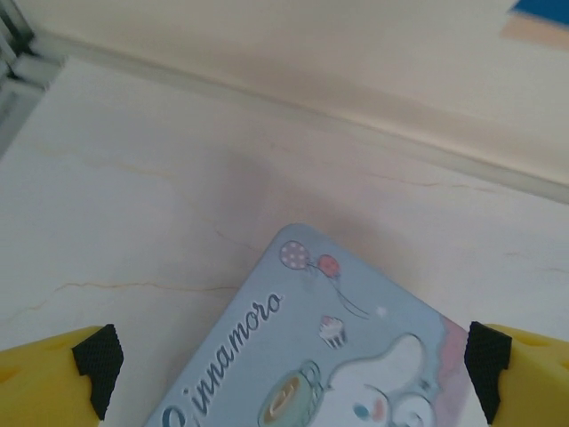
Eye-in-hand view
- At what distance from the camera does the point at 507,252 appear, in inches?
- about 11.8 in
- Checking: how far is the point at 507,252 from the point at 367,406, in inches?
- about 8.3 in
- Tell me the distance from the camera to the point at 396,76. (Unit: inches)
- about 11.2 in
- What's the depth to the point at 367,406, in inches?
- about 6.6 in
